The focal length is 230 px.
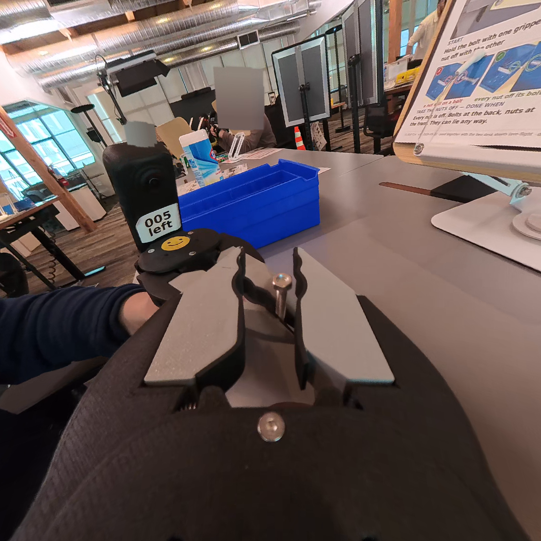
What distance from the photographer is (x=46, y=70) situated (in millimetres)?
4049

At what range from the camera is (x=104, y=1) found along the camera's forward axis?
2.848 m

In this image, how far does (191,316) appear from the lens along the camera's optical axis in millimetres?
83

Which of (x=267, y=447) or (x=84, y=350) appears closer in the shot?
(x=267, y=447)

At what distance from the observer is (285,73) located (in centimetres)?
109.6

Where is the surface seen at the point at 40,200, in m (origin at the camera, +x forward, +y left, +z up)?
(4.266, 4.325, 1.311)

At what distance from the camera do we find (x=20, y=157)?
4331 millimetres

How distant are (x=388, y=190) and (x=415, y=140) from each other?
0.701ft

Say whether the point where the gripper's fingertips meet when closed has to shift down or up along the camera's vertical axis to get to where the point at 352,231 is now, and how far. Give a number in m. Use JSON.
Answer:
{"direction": "up", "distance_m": 0.053}

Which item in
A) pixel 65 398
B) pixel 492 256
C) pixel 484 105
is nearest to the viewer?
pixel 484 105

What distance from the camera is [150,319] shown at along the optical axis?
82mm

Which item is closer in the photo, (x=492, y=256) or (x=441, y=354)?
(x=441, y=354)

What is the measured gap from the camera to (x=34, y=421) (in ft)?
1.023

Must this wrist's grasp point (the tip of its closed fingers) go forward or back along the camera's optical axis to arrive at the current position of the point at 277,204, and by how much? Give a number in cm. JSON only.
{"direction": "forward", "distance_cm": 23.6}

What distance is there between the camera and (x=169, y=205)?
20.0 cm

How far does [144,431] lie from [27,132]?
7558 mm

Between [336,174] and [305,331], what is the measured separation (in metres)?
0.691

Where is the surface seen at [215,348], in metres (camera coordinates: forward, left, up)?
(0.071, 0.017, -0.024)

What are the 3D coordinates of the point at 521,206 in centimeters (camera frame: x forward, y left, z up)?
(31.0, -34.3, 8.8)

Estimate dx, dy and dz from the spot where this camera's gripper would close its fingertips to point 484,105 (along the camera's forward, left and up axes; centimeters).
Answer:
(6.7, -20.9, 14.6)

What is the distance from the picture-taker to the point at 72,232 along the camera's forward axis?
15.729ft

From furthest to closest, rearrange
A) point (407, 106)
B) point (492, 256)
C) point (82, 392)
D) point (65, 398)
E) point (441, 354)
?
point (82, 392), point (65, 398), point (407, 106), point (492, 256), point (441, 354)

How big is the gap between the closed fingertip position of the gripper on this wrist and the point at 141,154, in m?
0.113

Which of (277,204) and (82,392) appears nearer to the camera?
(277,204)

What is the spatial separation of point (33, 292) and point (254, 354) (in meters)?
3.632

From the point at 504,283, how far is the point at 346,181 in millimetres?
447

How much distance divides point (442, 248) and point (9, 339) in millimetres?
567
